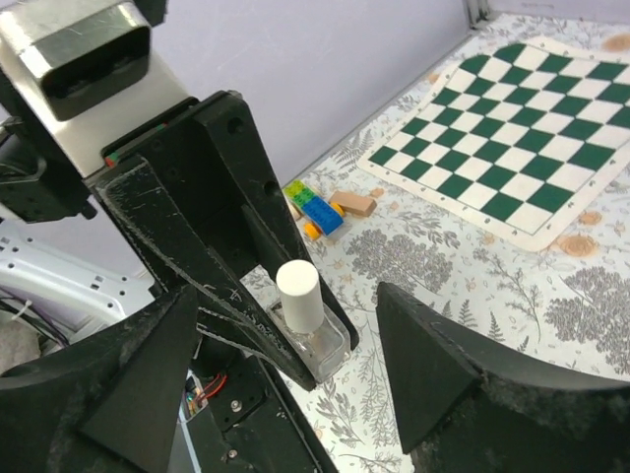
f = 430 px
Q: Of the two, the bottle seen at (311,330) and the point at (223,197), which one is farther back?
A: The point at (223,197)
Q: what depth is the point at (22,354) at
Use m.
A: 0.737 m
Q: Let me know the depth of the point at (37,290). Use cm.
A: 43.0 cm
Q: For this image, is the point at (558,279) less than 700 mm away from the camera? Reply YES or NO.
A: YES
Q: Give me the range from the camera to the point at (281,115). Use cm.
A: 78.3 cm
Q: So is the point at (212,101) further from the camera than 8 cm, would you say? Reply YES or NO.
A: YES
